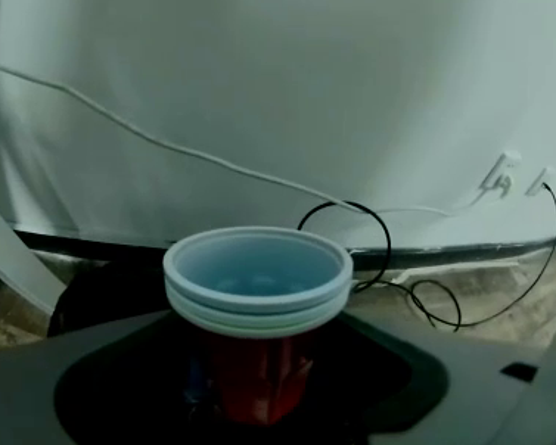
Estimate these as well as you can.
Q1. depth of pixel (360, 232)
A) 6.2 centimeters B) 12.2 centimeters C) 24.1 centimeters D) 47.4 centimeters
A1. D

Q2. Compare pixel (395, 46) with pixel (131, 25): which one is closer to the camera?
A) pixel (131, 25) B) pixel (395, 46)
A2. A

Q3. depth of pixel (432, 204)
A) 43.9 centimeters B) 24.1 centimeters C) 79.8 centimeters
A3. A

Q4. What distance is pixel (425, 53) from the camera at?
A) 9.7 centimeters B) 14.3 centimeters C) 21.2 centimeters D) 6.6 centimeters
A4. C

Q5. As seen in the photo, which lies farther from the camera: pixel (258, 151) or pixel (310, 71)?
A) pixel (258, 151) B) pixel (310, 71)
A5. A

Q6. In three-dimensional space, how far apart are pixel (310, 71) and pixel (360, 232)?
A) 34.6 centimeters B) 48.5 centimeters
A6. A

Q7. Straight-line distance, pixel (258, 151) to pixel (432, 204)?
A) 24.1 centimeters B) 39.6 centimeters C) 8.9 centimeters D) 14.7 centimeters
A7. B

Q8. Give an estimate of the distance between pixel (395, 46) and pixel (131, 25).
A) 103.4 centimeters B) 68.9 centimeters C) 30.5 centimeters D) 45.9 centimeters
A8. C

